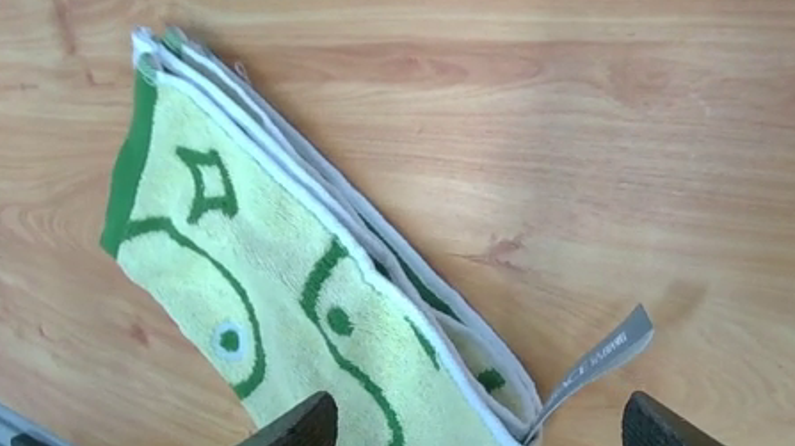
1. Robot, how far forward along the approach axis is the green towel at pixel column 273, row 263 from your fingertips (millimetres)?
123
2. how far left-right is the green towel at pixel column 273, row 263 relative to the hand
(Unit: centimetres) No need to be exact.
9 to the left
